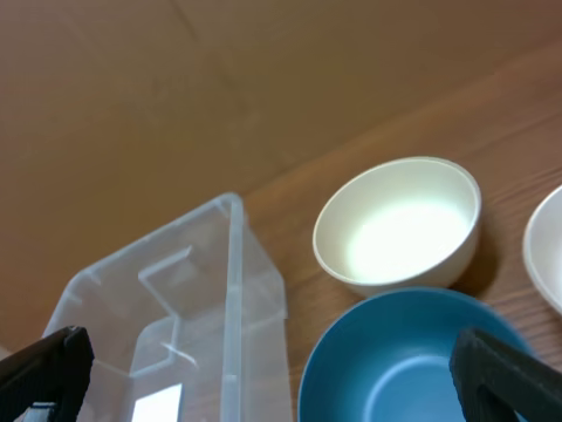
What's the range from the camera to pixel column 499, row 222? Tell me briefly.
About 39.6 centimetres from the camera.
depth from camera for pixel column 360, row 319
Tell me briefly.
Roughly 33.5 centimetres from the viewpoint.
Say which is nearer to the lens: pixel column 327, row 366 or pixel column 342, row 52. Tell me briefly.
Pixel column 327, row 366.
What distance is pixel column 557, row 232 from the camera at? Tell me briefly.
31.8 centimetres from the camera.
From this vantage point, how far off is pixel column 528, row 104? Tell me briefly.
That's 49.0 centimetres.
